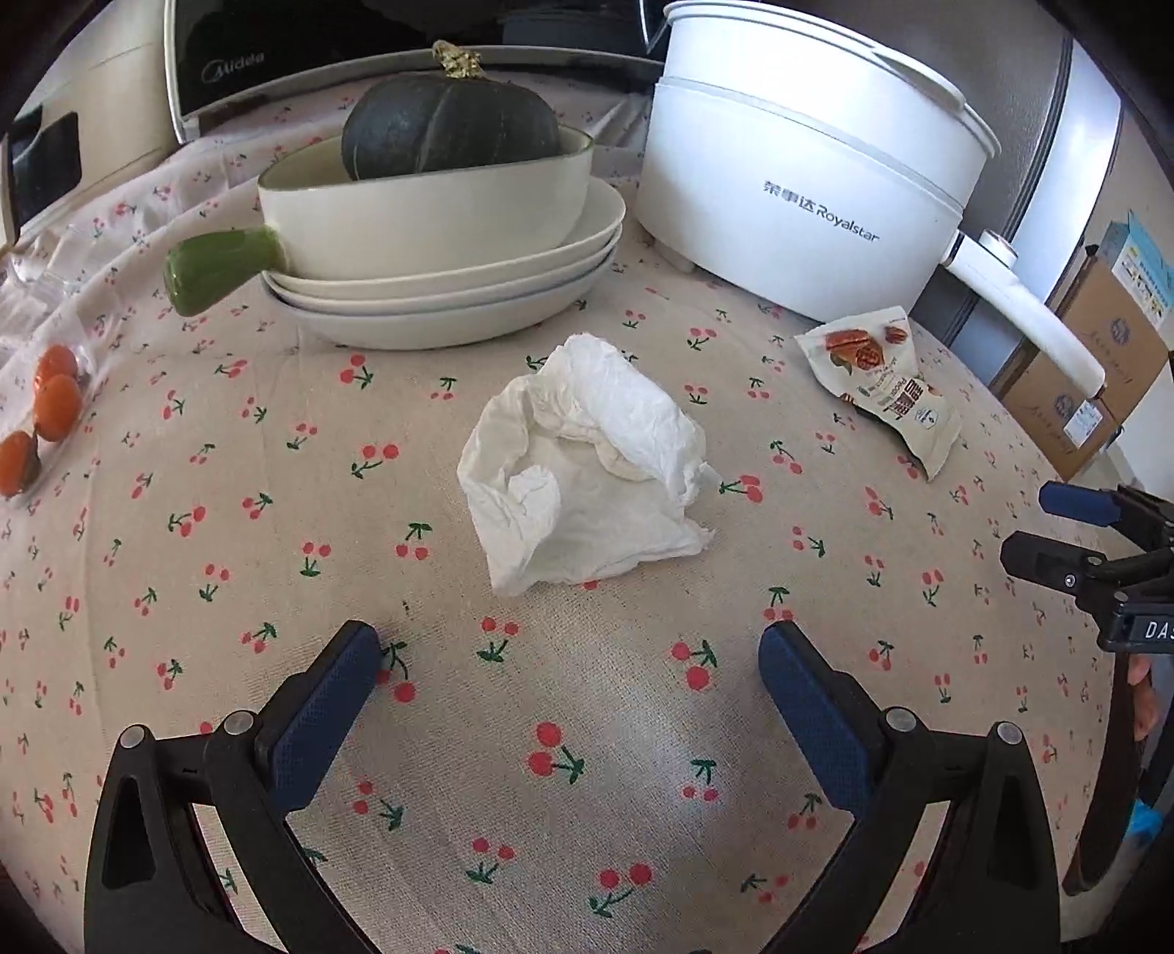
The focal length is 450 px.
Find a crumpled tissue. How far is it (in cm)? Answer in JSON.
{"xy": [587, 470], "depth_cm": 13.8}
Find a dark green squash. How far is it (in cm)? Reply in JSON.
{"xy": [447, 125], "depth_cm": 12.0}
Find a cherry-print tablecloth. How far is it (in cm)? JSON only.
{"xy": [220, 528], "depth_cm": 11.7}
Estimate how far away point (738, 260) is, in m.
0.210
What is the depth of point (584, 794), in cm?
9.2
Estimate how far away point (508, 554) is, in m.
0.107
